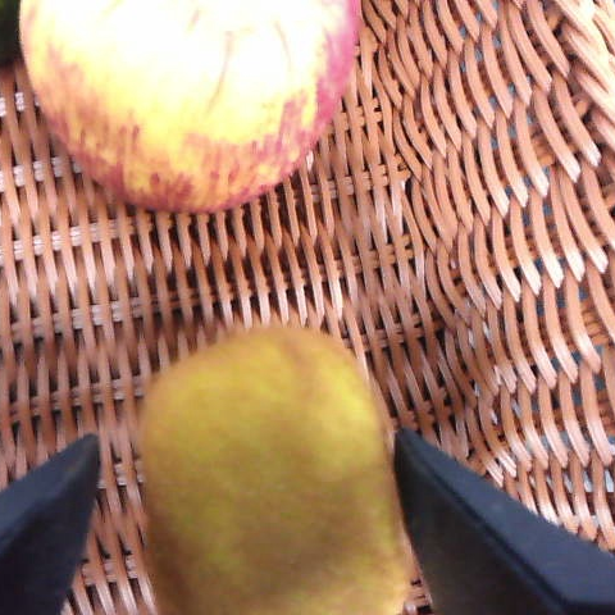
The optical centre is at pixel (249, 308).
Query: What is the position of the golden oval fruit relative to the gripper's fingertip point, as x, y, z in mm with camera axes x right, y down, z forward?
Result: [3, 0, -18]
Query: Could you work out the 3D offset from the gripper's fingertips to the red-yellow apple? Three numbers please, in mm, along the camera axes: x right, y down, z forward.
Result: [-12, -69, -19]
